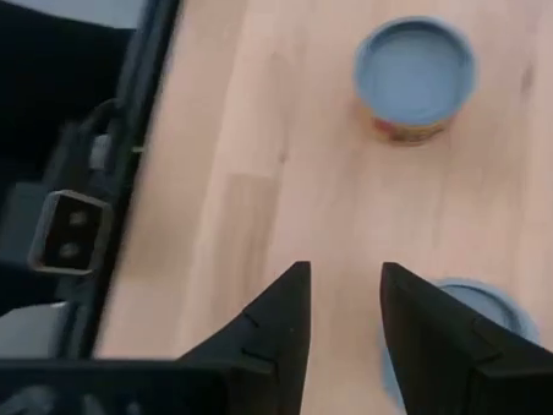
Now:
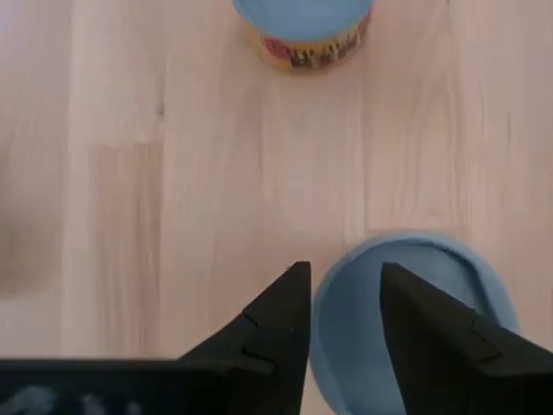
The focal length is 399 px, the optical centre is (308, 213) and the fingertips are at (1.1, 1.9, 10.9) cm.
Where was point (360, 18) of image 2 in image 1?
[450, 113]
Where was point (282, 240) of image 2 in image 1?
[364, 272]
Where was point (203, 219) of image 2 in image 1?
[303, 245]
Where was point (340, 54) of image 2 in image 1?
[429, 135]
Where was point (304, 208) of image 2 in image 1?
[383, 250]
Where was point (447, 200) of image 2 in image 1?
[502, 260]
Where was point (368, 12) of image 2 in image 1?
[457, 109]
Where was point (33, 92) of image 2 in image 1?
[191, 130]
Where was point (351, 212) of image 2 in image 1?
[421, 259]
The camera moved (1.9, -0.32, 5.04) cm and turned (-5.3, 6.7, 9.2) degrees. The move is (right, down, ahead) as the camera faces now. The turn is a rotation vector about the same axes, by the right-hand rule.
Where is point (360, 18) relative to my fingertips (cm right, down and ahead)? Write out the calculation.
In image 1: (450, 113)
Lens distortion: small
Corrected for the turn = (450, 113) rotated by (5.3, -6.7, -9.2) degrees = (382, 59)
Disparity in y = 59 - 18 = 41 px
Pixels from centre = 59 - 213 = -154 px
Depth = (focal length * move down - pixels from centre * move ahead) / disparity = (399 * (-0.32) - (-154) * 5.04) / 41 = (-127.68 - (-776.16)) / 41 = 648.48 / 41 = 15.8 cm
Right of the camera = (x - centre x) * depth / focal length = (360 - 308) * 15.8 / 399 = 2.1 cm
Down from the camera = (y - centre y) * depth / focal length = (18 - 213) * 15.8 / 399 = -7.7 cm
From the fingertips = (right, down, depth) - fingertips = (2.1, -7.7, 15.8) - (1.1, 1.9, 10.9) = (1.0, -9.6, 4.9) cm
Between the fingers? no
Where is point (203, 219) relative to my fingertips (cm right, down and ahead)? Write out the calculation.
In image 1: (303, 245)
Lens distortion: small
Corrected for the turn = (303, 245) rotated by (5.3, -6.7, -9.2) degrees = (259, 212)
Disparity in x = 259 - 203 = 56 px
Pixels from centre = 259 - 308 = -49 px
Depth = (focal length * move right - pixels from centre * move ahead) / disparity = (399 * 1.9 - (-49) * 5.04) / 56 = (758.1 - (-246.96)) / 56 = 1005.06 / 56 = 17.9 cm
Right of the camera = (x - centre x) * depth / focal length = (203 - 308) * 17.9 / 399 = -4.7 cm
Down from the camera = (y - centre y) * depth / focal length = (219 - 213) * 17.9 / 399 = 0.3 cm
From the fingertips = (right, down, depth) - fingertips = (-4.7, 0.3, 17.9) - (1.1, 1.9, 10.9) = (-5.8, -1.6, 7.0) cm
Between the fingers? no
